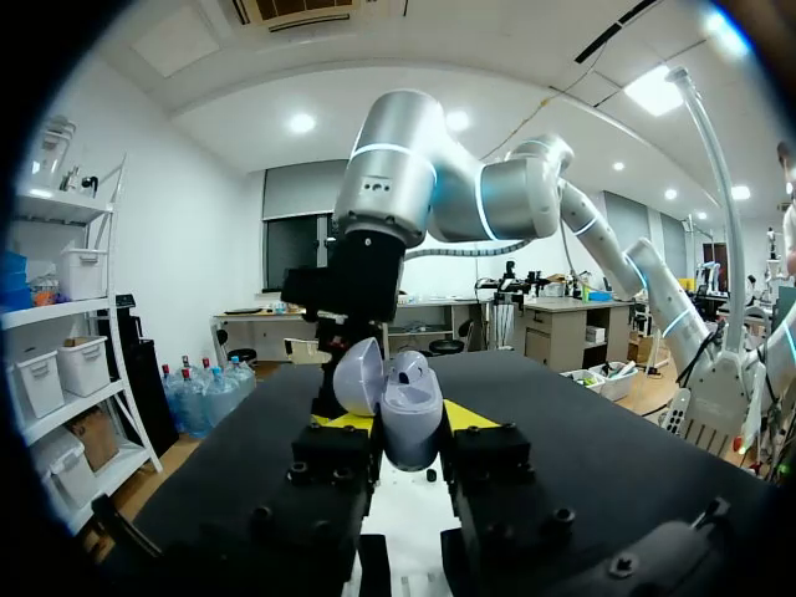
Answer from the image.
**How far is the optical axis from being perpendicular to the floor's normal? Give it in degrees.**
4°

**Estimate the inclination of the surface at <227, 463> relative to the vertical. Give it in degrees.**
90°

